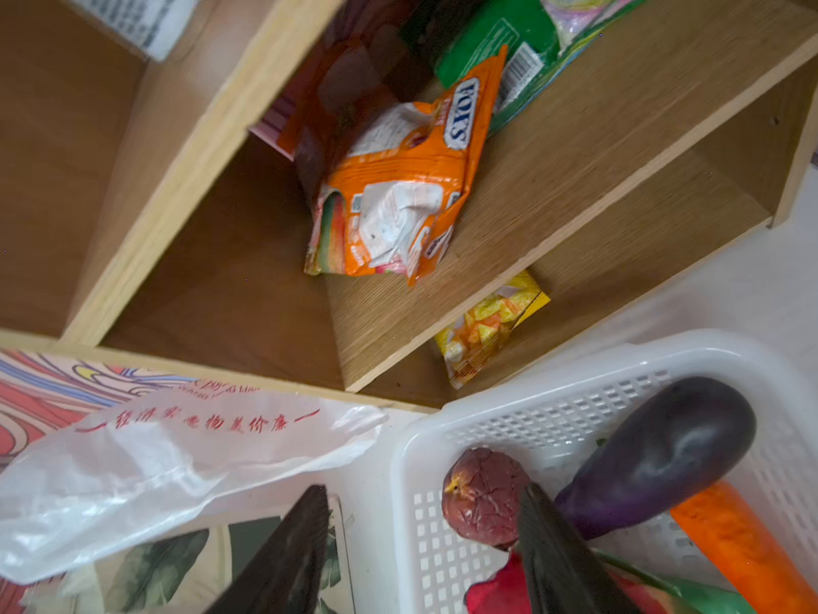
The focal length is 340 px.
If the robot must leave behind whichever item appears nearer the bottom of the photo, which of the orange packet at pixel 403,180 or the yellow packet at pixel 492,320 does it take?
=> the orange packet
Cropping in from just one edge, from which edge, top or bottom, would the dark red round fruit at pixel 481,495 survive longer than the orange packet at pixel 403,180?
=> top
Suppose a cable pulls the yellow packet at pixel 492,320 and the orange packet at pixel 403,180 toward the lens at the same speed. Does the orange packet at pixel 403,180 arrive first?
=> yes
